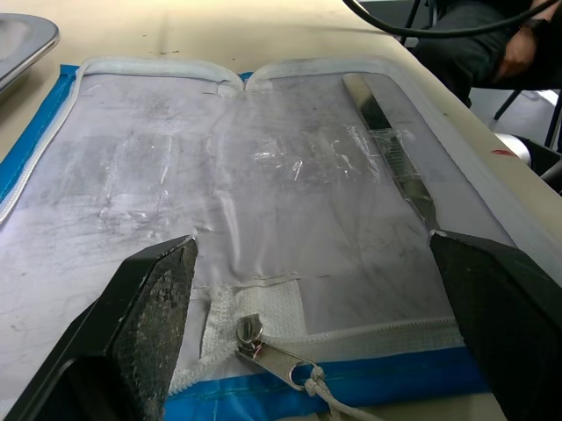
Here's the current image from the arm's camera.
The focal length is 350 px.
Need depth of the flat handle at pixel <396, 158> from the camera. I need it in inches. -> Approx. 5.4 inches
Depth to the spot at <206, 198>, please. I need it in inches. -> Approx. 4.7 inches
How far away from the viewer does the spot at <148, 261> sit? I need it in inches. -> Approx. 2.8 inches
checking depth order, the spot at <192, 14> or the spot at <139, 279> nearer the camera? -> The spot at <139, 279>
